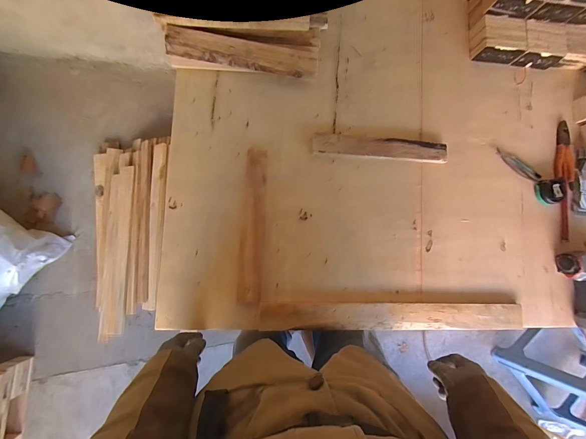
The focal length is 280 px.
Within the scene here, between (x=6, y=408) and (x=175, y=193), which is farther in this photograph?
(x=6, y=408)

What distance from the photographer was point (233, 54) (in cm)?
65.0

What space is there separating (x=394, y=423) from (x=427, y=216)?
20.12 inches

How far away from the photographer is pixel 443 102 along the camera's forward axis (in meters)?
0.736

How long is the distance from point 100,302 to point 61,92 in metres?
0.931

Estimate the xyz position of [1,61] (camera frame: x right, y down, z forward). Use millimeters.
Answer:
(-1269, -690, 1217)

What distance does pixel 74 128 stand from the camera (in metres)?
1.220

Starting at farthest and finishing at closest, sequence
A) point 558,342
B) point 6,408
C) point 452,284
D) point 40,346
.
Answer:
1. point 558,342
2. point 40,346
3. point 6,408
4. point 452,284

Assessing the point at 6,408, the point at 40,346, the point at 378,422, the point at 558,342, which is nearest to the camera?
the point at 378,422

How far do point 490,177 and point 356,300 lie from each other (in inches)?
18.88

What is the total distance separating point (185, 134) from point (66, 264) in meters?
0.919

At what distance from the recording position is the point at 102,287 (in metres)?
1.084

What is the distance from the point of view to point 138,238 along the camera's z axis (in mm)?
1082

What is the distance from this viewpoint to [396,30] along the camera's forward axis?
74.3 centimetres

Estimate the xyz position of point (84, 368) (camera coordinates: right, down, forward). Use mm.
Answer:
(-831, 595, 1117)

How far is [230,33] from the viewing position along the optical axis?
0.641m

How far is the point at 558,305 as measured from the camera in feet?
2.372

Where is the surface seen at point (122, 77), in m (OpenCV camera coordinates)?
(-0.761, -0.635, 1.251)

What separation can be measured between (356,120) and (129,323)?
1.163 m

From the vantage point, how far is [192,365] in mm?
489

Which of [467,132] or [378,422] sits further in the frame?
[467,132]

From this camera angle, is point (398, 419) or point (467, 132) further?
point (467, 132)

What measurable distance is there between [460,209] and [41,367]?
1597 millimetres
